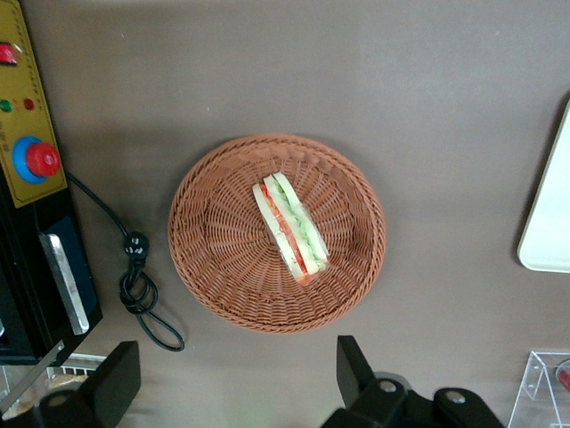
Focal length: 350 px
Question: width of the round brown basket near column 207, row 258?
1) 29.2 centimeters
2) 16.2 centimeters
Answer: 1

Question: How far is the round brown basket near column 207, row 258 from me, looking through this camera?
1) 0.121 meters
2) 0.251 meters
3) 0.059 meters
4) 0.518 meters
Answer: 4

